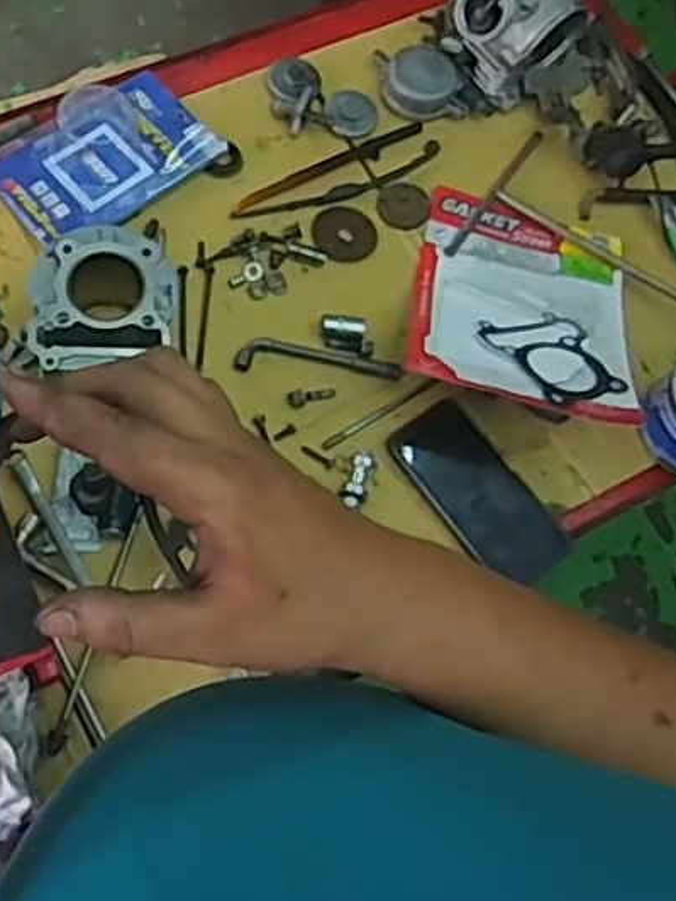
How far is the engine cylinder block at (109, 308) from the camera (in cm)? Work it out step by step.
Opposite edges: (28, 294), (181, 294)
True span parallel to the image plane ≈ 12.8 cm
Span in the image = 181 − 28 = 153 px
Focal length ≈ 960 px
Depth = focal length × true span / span in the image = 960 × 12.8 / 153 = 80.3 cm
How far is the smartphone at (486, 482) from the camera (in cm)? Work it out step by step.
Opposite edges: (411, 420), (544, 576)
True span parallel to the image plane ≈ 17.5 cm
Span in the image = √((544 − 411)² + (576 − 420)²) = 205 px
Depth = focal length × true span / span in the image = 960 × 17.5 / 205 = 82.0 cm
